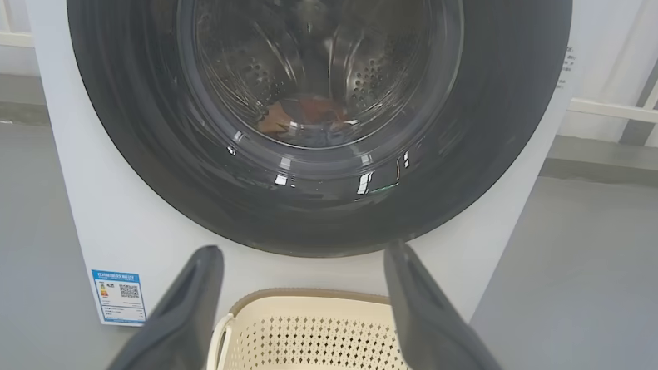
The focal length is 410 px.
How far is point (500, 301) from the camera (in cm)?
77.5
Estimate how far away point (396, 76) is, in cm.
45.5
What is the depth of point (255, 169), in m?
0.474
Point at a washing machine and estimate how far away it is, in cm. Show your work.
Position in the image: (309, 47)
Edges: (48, 108), (565, 108)
Apparent size = 565 - 48 = 517 px
Actual size ≈ 57.3 cm
Distance from the camera = focal length * actual size / apparent size = 410 * 57.3 / 517 = 45.4 cm
